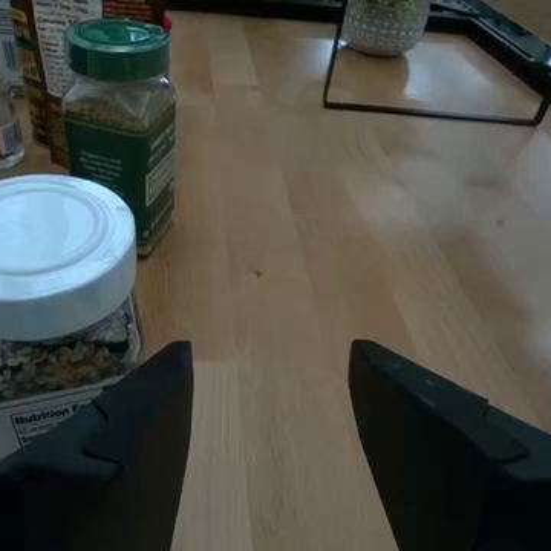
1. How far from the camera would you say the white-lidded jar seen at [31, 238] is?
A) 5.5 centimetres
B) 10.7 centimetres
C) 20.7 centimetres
B
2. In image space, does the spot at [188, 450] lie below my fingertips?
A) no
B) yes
B
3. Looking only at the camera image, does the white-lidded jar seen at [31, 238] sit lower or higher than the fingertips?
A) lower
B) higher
B
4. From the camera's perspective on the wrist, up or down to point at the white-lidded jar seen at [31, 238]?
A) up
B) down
A
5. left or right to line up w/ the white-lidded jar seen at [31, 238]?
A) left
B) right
A
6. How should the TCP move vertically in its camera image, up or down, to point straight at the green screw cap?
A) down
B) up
B
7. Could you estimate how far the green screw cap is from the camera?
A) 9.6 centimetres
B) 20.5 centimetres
B
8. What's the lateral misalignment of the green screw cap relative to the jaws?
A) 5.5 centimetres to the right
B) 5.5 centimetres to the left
B
